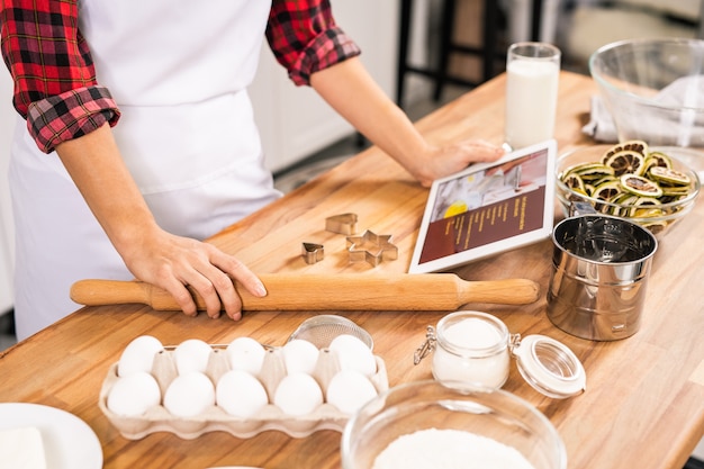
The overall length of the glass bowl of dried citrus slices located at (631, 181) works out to 0.16 m.
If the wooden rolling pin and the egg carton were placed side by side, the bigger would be the wooden rolling pin.
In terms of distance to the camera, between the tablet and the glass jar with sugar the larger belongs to the tablet.
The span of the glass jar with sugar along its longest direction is 0.15 m.
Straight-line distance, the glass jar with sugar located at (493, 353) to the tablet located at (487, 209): 0.29 m.
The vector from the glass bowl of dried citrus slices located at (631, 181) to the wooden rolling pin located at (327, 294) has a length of 0.37 m.
